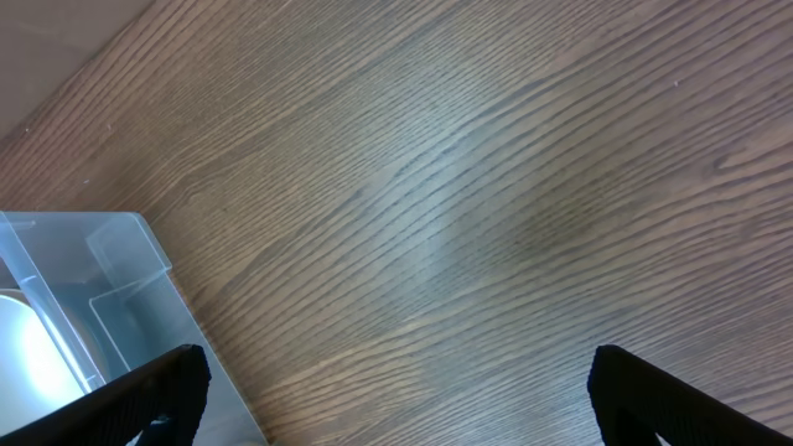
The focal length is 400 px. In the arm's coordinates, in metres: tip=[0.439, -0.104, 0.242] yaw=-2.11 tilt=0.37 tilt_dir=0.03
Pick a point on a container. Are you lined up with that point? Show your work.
Container: pixel (83, 260)
Where the gripper would land: (454, 228)
Error right in the image ≈ -0.302 m
Error up in the image ≈ -0.031 m
Image right, in the arm's axes = (cos(yaw), sin(yaw)) = (cos(-2.11), sin(-2.11)) = (-0.513, -0.858)
Image up, in the arm's axes = (-sin(yaw), cos(yaw)) = (0.858, -0.513)
Move = error right × image right + error up × image up = -0.302 × (-0.513, -0.858) + (-0.031) × (0.858, -0.513) = (0.128, 0.275) m
Target = tip + move = (0.439, -0.104) + (0.128, 0.275) = (0.567, 0.171) m
Distance to move = √(0.128² + 0.275²) = 0.303 m
Lined up (within 0.02 m)? 0.303 ≥ 0.02, so no
